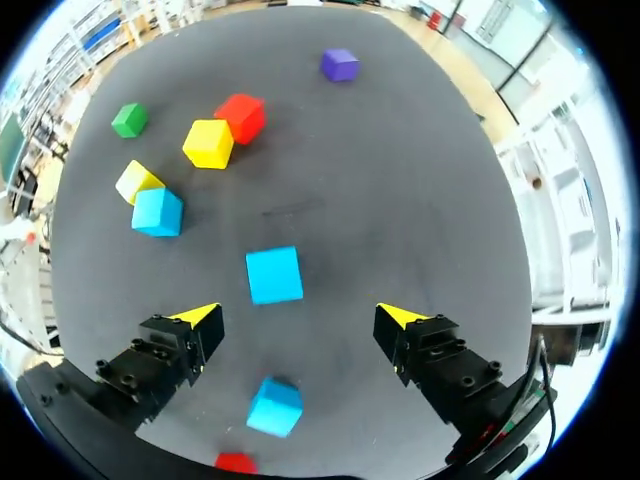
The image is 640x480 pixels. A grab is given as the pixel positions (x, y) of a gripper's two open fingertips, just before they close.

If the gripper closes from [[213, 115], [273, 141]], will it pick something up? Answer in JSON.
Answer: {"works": true}

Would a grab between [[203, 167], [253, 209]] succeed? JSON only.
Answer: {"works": false, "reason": "finger_hits_object"}

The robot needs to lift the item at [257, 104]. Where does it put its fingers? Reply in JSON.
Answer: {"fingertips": [[200, 175], [269, 114]]}

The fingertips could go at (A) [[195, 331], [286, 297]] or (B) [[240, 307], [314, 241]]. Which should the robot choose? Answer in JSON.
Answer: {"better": "B", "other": "finger_hits_object"}

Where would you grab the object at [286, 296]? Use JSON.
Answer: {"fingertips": [[239, 281], [314, 269]]}

